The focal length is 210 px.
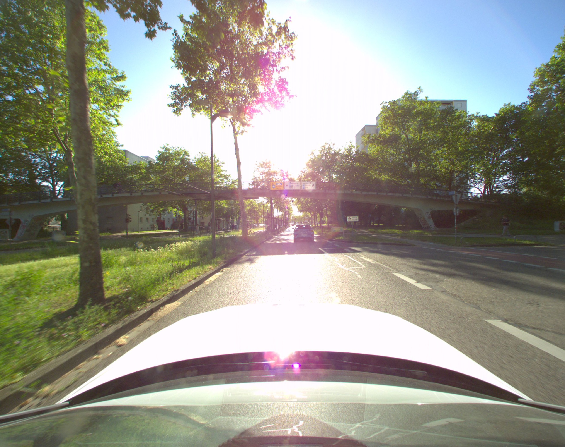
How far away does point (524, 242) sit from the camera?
1305 cm

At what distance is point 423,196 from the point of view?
2719 cm

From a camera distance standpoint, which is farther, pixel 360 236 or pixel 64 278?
pixel 360 236

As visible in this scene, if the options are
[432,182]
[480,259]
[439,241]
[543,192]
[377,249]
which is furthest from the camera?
[432,182]

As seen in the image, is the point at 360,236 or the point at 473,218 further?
the point at 473,218

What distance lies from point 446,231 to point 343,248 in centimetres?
2059

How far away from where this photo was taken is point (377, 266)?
285 inches

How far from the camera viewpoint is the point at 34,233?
87.1 ft

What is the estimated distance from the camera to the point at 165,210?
38.1 m

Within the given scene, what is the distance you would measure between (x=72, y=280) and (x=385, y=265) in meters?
8.88

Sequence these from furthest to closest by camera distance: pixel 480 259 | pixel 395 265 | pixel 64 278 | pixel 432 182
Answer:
1. pixel 432 182
2. pixel 480 259
3. pixel 395 265
4. pixel 64 278

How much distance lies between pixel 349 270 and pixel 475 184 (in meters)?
49.5

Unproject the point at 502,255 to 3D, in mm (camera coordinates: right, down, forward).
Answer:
(8910, 1345, 8697)

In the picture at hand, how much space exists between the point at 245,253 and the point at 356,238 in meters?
9.97

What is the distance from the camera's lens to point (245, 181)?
1020 inches

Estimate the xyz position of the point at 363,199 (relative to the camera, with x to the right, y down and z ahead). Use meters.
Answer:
(10.23, -2.94, 27.97)

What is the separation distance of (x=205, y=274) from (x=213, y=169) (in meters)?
4.79

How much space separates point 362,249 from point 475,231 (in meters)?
18.2

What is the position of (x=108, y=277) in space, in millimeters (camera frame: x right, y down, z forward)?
(-4654, 1416, 5536)

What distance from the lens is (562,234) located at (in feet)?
56.6

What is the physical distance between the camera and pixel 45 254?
1078cm

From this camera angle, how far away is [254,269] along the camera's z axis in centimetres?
702

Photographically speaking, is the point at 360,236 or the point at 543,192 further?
the point at 543,192
